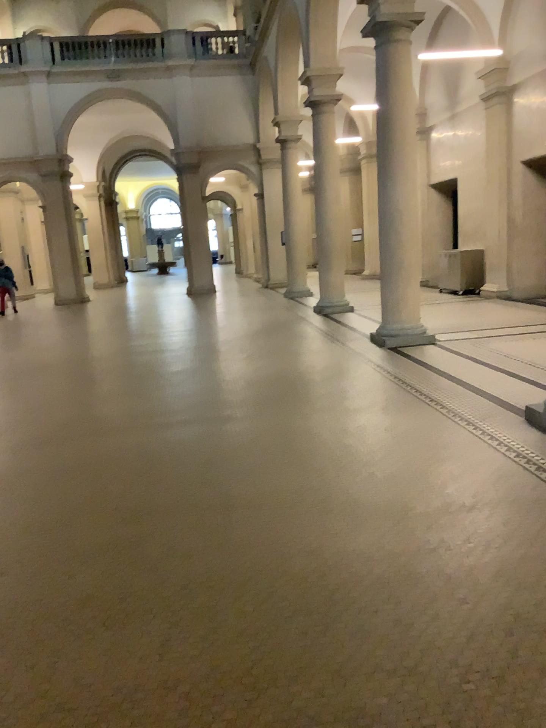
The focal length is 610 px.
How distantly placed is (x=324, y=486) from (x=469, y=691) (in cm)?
183

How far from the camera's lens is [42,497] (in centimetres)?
395

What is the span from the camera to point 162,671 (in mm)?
2264

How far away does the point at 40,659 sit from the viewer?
236 cm

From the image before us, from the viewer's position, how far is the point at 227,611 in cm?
260

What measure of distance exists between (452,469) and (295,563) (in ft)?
4.82

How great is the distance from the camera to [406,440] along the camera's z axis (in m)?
4.52

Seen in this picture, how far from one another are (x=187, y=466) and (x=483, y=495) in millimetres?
2008

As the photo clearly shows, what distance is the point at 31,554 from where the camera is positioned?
3.21 meters

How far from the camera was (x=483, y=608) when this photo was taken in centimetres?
251

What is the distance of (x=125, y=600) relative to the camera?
8.97 feet

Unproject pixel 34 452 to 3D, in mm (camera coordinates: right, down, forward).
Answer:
(-1894, 767, 4828)

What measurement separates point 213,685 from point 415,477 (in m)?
2.06

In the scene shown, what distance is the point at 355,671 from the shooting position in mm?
2199

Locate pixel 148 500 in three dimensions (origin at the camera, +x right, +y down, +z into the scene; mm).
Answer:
(-779, 909, 3809)

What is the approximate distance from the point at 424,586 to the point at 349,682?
2.29ft

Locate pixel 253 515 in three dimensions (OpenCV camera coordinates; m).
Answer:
(-0.11, 0.92, 3.51)
